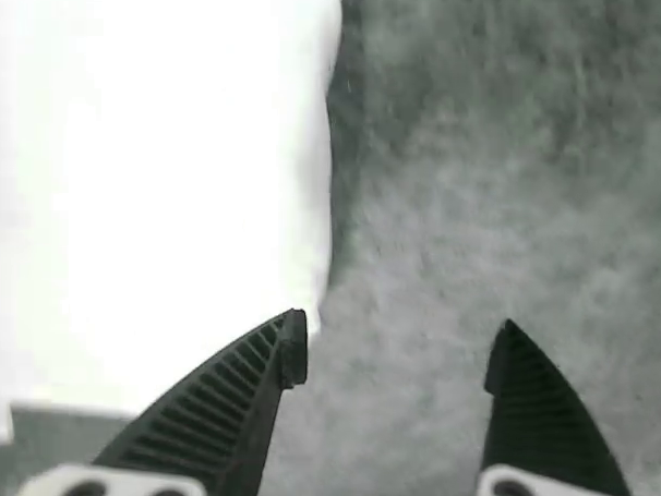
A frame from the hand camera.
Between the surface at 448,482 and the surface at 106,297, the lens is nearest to the surface at 106,297.
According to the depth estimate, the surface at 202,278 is 171mm from the camera.
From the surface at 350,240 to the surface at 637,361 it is 121mm.
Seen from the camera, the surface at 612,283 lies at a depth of 169mm.
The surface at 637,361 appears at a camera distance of 185mm.
